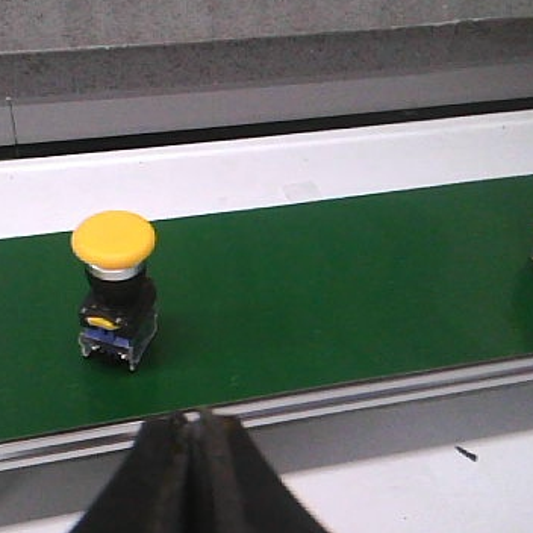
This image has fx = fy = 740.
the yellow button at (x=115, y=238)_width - 3.8 cm.
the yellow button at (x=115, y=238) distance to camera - 33.9 cm.
